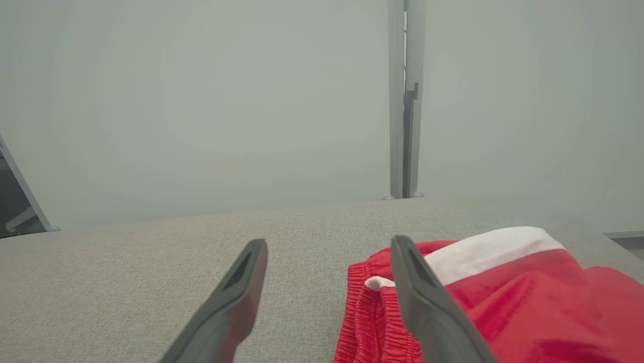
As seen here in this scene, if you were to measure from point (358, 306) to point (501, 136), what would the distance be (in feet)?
2.138

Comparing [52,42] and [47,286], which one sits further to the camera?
[52,42]

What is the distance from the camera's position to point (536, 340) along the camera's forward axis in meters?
0.162

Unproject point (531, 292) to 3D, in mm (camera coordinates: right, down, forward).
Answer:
(139, 74, 197)

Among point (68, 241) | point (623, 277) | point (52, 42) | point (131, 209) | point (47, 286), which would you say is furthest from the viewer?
point (131, 209)

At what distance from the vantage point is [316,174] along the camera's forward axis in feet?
2.414

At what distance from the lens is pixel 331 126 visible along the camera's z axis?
69.6cm

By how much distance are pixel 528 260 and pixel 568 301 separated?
0.119 feet

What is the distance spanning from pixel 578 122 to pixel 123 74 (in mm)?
995

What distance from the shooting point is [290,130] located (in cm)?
69.7

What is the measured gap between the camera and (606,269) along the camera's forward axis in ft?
0.826

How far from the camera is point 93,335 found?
10.36 inches

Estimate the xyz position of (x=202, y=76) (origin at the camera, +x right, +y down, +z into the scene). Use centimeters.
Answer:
(-25.3, -22.1, 65.0)

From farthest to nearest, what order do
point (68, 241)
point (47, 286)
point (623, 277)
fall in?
point (68, 241) > point (47, 286) > point (623, 277)

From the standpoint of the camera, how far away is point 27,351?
0.256 metres

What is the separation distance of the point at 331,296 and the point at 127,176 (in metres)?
0.665

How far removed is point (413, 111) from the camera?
0.687 meters

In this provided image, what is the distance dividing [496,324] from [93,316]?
0.349m

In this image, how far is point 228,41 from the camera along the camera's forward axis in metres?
0.628

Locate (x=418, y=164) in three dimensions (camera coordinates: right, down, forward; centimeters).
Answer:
(23.1, -4.1, 73.1)

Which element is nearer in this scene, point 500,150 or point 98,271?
point 98,271

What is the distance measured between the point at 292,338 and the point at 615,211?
933 millimetres

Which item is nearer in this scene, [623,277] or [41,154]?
[623,277]
